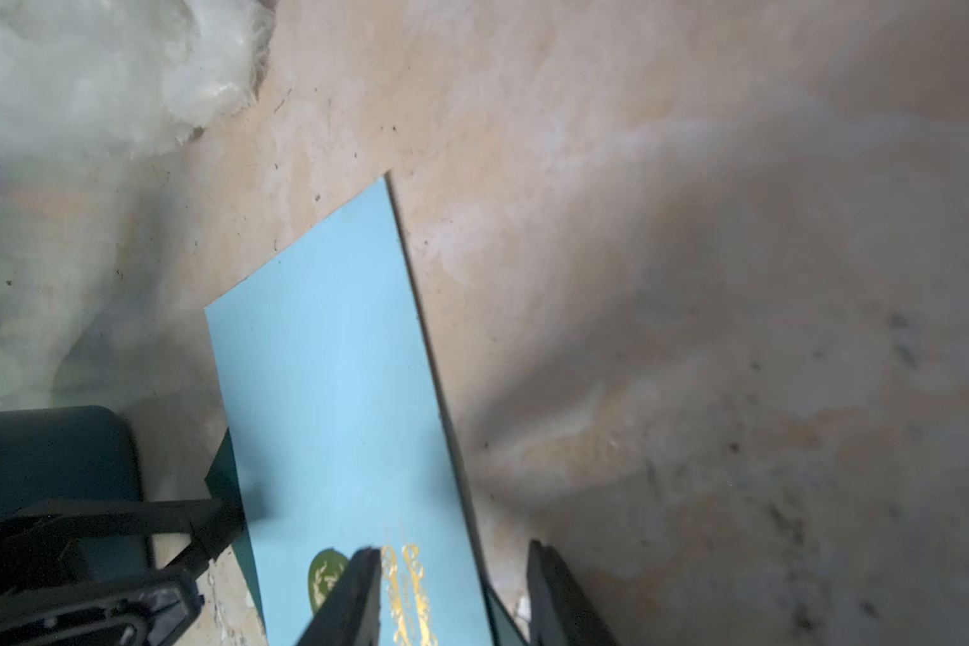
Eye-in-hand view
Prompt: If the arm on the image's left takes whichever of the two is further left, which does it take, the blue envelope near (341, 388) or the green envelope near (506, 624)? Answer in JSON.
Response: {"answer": "the blue envelope"}

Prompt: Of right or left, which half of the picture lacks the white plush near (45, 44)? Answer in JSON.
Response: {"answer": "right"}

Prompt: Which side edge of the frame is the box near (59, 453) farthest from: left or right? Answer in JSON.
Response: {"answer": "right"}

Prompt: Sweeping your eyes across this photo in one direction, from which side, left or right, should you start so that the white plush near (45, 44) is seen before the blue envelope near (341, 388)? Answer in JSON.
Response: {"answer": "left"}

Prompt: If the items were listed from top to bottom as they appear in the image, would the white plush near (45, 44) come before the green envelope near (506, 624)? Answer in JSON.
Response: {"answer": "yes"}

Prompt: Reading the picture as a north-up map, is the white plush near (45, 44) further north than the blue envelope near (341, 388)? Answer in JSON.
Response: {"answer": "yes"}

